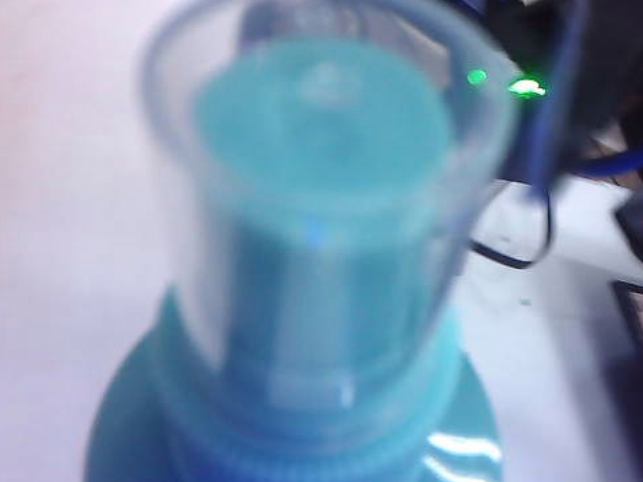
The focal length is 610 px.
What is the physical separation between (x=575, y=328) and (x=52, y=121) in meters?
0.385

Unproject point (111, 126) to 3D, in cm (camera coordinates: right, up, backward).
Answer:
(-10.3, 5.7, -30.7)

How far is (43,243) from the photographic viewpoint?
263 millimetres

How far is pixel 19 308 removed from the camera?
24.6 centimetres

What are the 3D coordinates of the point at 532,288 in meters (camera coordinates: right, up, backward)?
(0.160, -0.036, -0.455)

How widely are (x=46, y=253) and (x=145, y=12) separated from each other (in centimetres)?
16.5

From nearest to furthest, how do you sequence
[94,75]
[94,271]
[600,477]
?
1. [94,271]
2. [94,75]
3. [600,477]

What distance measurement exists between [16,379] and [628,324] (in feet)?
1.194

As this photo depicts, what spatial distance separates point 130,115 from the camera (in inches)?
12.43

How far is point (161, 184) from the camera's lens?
308 mm

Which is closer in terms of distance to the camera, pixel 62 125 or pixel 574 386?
pixel 62 125

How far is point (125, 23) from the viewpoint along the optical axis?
341mm

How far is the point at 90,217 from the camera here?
27.9cm

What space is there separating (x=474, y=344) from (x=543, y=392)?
6.4 cm

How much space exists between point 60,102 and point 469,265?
0.901 ft

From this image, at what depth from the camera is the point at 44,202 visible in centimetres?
27.1

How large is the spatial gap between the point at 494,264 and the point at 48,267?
0.301m

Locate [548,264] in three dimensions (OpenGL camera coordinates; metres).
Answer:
(0.183, -0.019, -0.483)

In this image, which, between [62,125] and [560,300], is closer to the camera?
[62,125]

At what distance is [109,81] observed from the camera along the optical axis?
0.317 m

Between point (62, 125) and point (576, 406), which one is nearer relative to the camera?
point (62, 125)

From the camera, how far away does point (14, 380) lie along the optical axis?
0.770 feet

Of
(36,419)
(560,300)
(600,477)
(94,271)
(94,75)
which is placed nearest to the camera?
(36,419)
